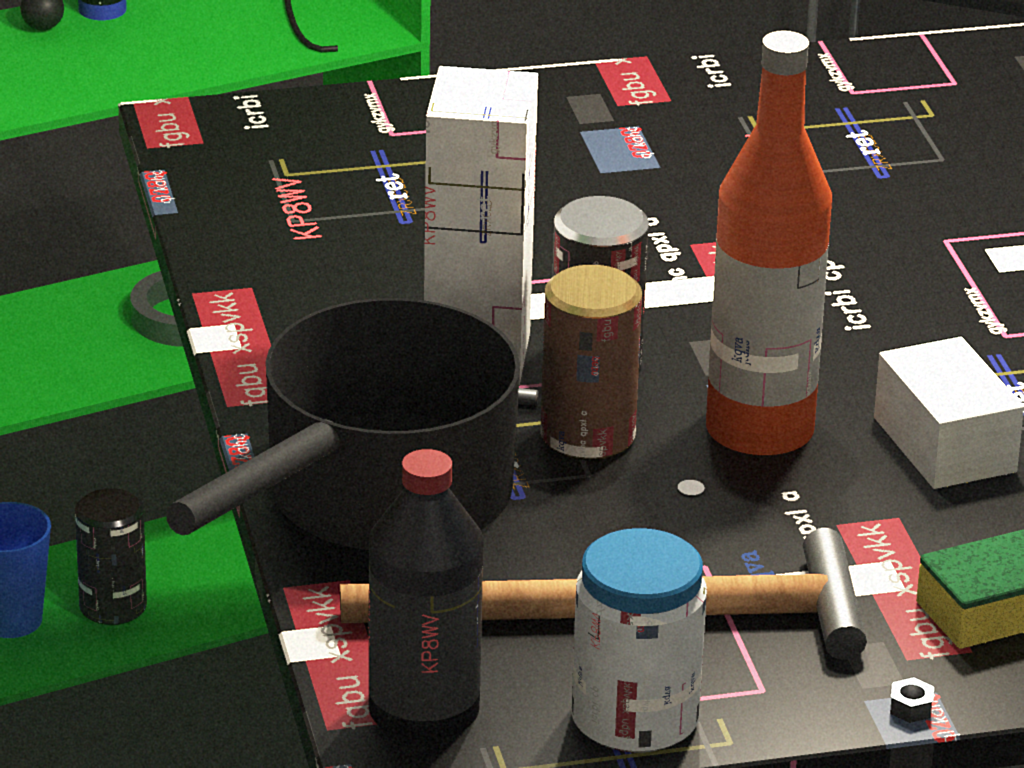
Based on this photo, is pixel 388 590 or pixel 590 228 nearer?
pixel 388 590

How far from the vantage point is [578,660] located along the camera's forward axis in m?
2.439

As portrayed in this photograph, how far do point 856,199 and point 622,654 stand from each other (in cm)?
73.1

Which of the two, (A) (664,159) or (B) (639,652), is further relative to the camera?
(A) (664,159)

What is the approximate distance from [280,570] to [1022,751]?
499 millimetres

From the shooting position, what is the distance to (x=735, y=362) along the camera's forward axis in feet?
8.877

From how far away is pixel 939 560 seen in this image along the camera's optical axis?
2.569m

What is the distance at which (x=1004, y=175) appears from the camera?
307.8 centimetres

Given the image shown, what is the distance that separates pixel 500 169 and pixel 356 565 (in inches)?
11.79

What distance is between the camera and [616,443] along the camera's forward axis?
2722mm

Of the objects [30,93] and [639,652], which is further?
[30,93]

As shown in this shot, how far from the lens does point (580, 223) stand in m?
2.758

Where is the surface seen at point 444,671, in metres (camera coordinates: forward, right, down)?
(2.433, -0.041, 0.176)

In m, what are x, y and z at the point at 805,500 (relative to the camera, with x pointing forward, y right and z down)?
(2.692, 0.199, 0.079)

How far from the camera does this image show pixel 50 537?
13.138 feet

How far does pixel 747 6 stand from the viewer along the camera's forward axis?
16.510ft

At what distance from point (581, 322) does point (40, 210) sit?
6.526 ft

